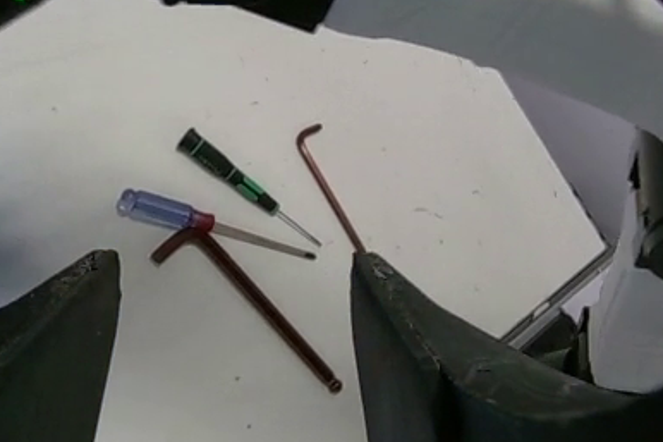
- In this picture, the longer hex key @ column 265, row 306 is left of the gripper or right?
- right
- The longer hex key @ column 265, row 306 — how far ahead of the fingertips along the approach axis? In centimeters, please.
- about 18.0 cm
